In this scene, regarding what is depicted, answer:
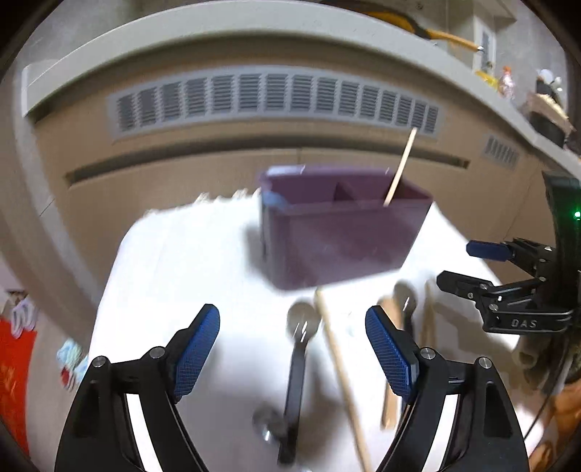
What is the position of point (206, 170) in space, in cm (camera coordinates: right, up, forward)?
(-13.5, 11.8, 32.2)

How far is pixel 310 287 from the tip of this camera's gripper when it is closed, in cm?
11.1

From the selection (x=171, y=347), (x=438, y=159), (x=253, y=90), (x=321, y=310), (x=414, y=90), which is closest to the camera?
(x=171, y=347)

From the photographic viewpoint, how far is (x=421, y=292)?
0.804 ft

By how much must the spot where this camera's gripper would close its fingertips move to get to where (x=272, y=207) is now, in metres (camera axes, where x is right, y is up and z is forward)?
(-0.015, 0.064, 0.043)

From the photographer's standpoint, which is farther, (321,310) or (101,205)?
(101,205)

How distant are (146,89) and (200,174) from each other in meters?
0.17

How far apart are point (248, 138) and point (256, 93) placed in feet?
0.23

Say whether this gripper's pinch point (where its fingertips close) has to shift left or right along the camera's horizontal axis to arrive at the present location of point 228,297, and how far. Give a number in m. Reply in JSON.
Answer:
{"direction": "left", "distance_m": 0.067}

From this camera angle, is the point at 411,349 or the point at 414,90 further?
the point at 414,90

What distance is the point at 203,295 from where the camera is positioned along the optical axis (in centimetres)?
22.5

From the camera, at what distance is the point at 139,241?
278 mm

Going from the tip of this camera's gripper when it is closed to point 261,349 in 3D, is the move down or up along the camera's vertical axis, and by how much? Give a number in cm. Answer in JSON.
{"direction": "down", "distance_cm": 5.9}

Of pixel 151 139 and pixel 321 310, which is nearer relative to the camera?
pixel 321 310

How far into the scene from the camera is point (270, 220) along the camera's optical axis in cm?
18.4

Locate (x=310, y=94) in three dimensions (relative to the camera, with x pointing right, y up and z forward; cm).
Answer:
(2.8, 22.1, 27.4)

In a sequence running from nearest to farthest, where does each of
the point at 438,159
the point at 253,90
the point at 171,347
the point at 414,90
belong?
the point at 171,347, the point at 253,90, the point at 414,90, the point at 438,159

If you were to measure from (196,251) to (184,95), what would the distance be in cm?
22.2

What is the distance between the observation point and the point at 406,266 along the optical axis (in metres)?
0.28

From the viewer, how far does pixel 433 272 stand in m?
0.27

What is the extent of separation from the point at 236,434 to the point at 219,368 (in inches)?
2.43

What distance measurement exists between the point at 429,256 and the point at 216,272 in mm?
305

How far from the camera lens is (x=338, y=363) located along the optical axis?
178 millimetres

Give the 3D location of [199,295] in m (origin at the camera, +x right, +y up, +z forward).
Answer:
(-0.100, -0.054, 0.224)

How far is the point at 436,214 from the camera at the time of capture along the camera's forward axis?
1.298 feet

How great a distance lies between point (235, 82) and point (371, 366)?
0.37 meters

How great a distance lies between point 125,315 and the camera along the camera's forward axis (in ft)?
0.62
